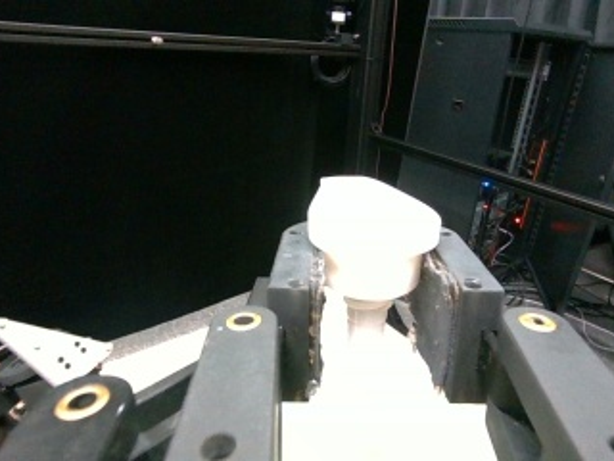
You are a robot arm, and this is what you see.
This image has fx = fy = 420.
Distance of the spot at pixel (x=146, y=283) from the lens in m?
around 1.37 metres
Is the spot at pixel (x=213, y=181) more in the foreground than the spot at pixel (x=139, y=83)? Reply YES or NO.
NO
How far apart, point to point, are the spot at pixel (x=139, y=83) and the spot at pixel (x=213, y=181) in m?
around 0.37 metres
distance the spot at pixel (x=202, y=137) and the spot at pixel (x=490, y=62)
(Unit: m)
around 1.01 metres
